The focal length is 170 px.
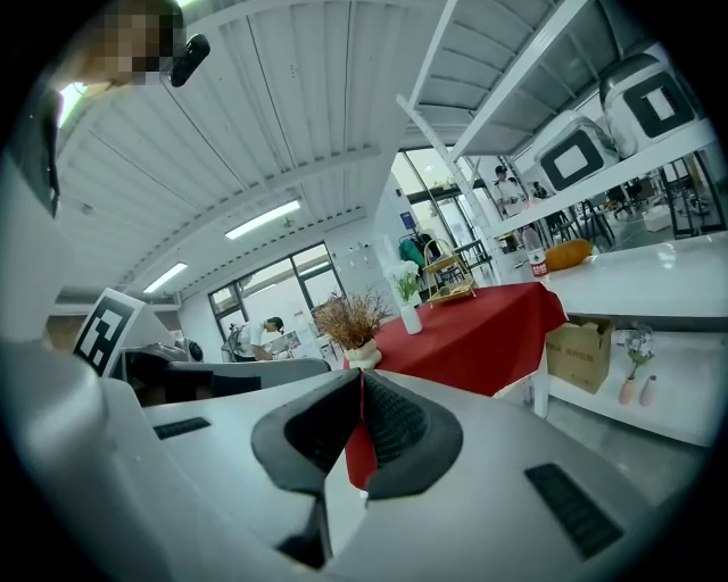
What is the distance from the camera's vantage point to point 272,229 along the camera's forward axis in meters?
3.155

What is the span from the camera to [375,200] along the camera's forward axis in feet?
11.085

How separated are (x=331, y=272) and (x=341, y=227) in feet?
3.544

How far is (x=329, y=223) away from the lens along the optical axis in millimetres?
3868

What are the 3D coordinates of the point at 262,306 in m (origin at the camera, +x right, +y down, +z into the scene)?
(-2.400, 0.462, 3.671)

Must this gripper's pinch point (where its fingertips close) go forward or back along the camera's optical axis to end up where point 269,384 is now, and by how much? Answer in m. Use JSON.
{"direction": "back", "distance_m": 0.020}

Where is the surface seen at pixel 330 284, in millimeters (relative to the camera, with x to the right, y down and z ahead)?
(-800, -45, 3964)

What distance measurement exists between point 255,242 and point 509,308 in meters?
4.158

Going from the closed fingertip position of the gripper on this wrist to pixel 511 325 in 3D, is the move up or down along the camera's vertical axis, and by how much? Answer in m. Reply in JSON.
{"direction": "down", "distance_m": 0.074}

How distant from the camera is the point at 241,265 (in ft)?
11.677

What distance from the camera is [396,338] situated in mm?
676

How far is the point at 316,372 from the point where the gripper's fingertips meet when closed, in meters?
0.026

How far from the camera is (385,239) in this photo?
3.932 m

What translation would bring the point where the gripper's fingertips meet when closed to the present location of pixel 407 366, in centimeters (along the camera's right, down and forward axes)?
(12.1, 15.8, 31.7)

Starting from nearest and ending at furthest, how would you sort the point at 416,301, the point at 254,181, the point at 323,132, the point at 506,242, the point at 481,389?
the point at 481,389, the point at 323,132, the point at 254,181, the point at 416,301, the point at 506,242

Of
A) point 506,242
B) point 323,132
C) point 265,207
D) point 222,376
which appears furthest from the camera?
point 506,242

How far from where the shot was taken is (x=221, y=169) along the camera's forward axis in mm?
1376

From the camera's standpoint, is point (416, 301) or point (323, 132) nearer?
point (323, 132)

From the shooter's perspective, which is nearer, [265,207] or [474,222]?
[265,207]

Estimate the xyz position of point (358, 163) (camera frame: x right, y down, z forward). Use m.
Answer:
(-0.084, -1.787, 2.172)

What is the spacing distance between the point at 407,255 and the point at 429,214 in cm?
168.9

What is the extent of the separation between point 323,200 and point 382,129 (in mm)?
1677

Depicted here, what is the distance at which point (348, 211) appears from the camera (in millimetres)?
3911

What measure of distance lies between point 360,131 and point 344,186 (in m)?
1.169

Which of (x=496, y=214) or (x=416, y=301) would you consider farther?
(x=496, y=214)

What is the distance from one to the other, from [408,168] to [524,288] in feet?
17.782

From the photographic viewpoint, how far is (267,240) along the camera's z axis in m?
3.504
